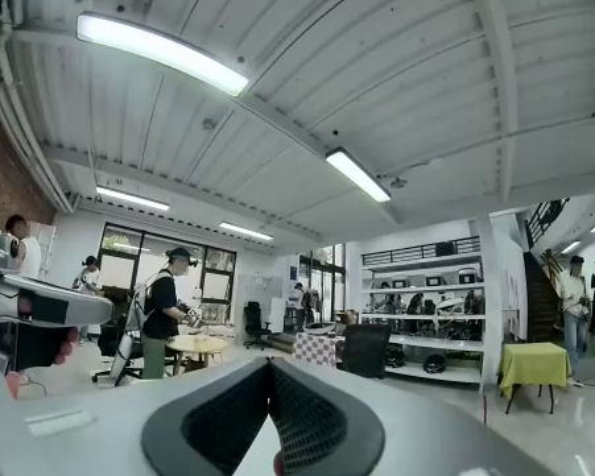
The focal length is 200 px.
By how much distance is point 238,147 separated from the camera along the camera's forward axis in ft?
7.684

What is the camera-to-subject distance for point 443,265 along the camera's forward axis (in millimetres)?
2984

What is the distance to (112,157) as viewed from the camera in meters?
2.178

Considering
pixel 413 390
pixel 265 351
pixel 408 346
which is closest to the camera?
pixel 413 390

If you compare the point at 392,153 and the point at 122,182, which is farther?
the point at 122,182

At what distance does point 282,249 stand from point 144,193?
3.815 m

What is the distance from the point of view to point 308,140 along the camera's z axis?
6.732ft

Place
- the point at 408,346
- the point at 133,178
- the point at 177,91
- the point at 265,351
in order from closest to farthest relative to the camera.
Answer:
the point at 177,91 < the point at 133,178 < the point at 408,346 < the point at 265,351

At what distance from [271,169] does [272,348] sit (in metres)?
4.044

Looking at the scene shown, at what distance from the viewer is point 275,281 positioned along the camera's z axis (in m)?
5.813

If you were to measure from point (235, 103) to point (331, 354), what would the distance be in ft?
8.477

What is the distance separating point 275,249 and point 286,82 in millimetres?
4705

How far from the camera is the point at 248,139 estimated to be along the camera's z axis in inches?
87.52

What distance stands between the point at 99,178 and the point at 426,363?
6289 mm

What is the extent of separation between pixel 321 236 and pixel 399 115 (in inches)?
141.93

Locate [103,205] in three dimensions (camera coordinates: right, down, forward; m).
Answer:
(-4.412, -0.932, 3.422)

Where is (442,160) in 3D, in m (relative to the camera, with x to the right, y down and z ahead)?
(1.591, -0.879, 1.967)

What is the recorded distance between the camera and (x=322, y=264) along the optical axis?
6.389 meters

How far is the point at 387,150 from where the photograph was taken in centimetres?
231.8

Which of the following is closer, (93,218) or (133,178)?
(133,178)

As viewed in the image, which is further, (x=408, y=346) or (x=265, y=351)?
(x=265, y=351)

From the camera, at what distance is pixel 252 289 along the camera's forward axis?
5.241 meters

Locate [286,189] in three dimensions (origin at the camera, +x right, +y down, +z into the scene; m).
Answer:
(-0.163, -0.796, 3.258)
